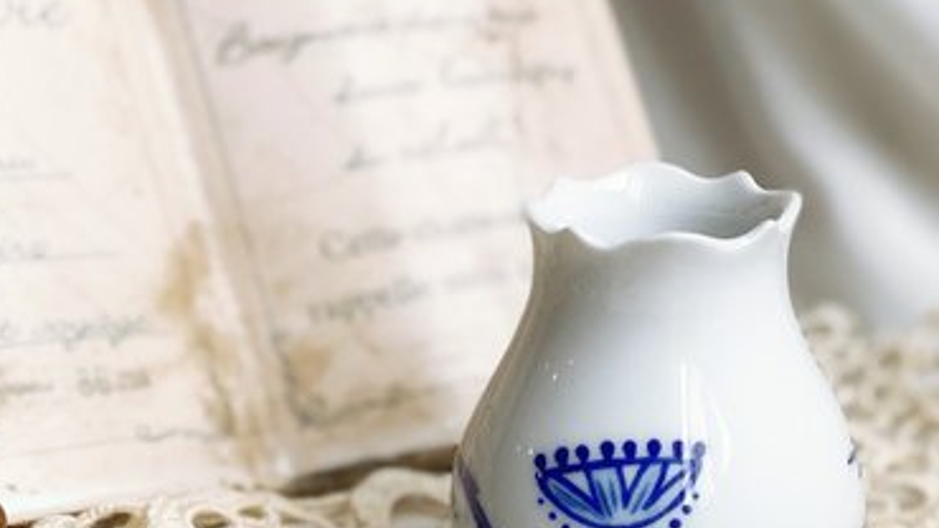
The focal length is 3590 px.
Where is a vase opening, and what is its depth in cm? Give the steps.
Location: (661, 206)
Endpoints: (529, 209), (800, 206)
Span in the image = √((800 - 529)² + (209 - 206)²) = 271 px
Actual span ≈ 3.5 cm
Depth = focal length · actual span / span in the image = 3590 · 3.5 / 271 = 46.4 cm
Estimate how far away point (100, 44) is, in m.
0.516
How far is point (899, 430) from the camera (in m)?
0.541
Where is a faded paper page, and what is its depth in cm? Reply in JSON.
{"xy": [374, 59], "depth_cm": 53.2}
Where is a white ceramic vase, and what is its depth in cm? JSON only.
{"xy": [658, 450], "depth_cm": 44.1}
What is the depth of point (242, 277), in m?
0.521
